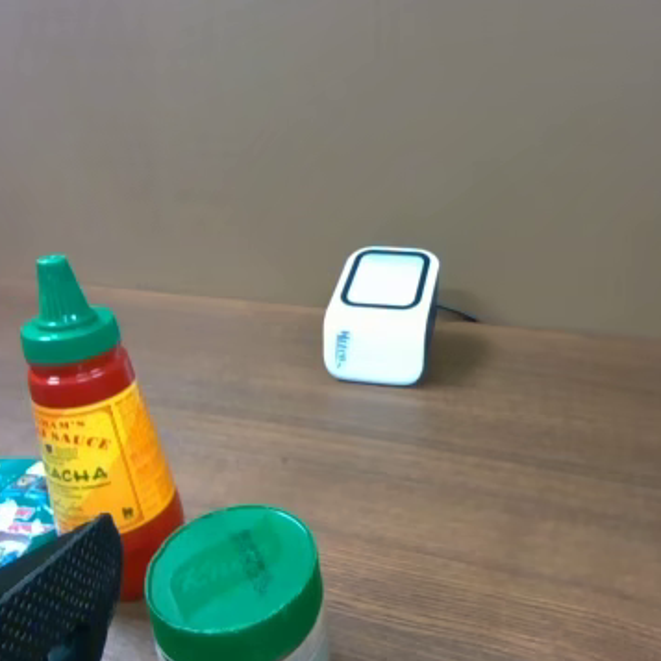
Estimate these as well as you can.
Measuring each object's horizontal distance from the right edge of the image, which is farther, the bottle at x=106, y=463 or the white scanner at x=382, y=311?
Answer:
the bottle
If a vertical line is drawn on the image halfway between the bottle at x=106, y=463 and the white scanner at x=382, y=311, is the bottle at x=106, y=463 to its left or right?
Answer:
left
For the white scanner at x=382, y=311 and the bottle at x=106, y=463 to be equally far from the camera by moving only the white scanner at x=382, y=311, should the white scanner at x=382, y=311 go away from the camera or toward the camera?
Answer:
toward the camera
